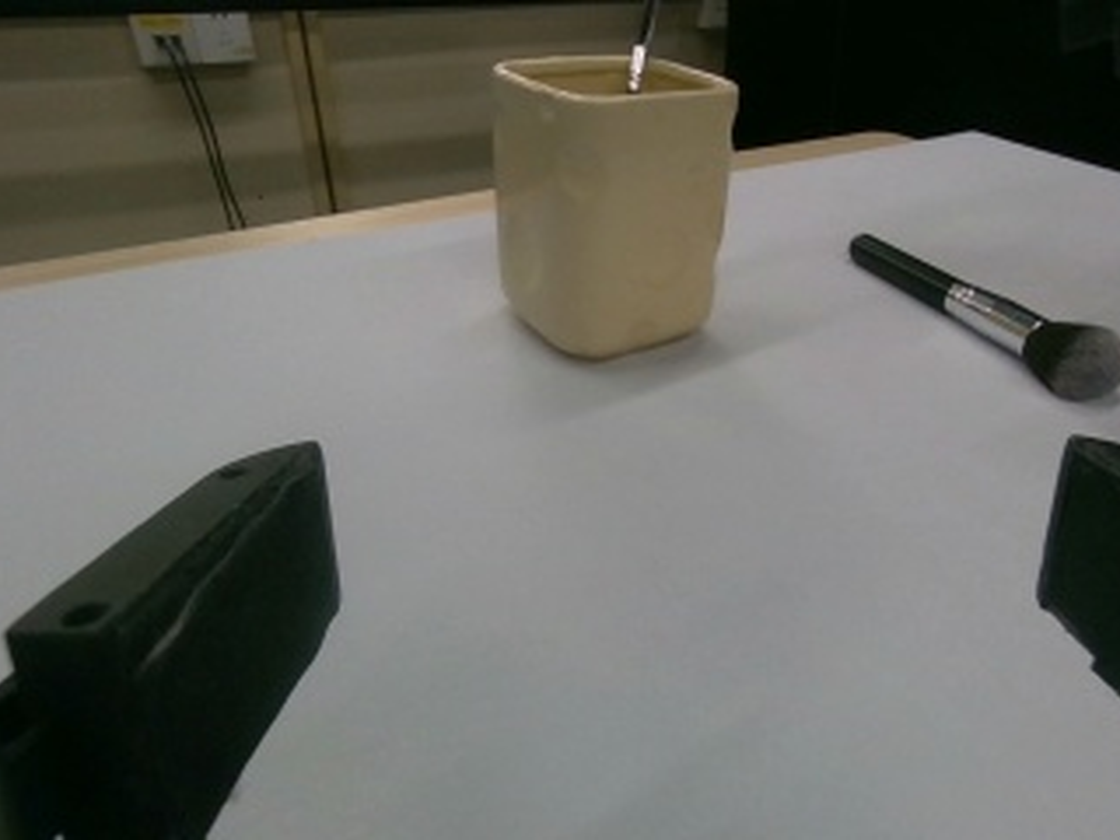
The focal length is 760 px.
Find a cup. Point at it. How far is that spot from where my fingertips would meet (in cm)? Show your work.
Where the fingertips would meet: at (678, 470), depth ≈ 11.4 cm
Cup: at (614, 201), depth ≈ 28.5 cm
Forward = object depth - fingertip depth = 28.5 - 11.4 = 17.1 cm
Right of the fingertips ≈ -0.9 cm
Down from the fingertips ≈ -8.9 cm
Straight-line distance = √(forward² + right² + down²) = √(17.1² + (-0.9)² + (-8.9)²) = 19.3 cm
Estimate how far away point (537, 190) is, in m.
0.294
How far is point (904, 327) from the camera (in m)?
0.371
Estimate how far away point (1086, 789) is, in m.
0.177
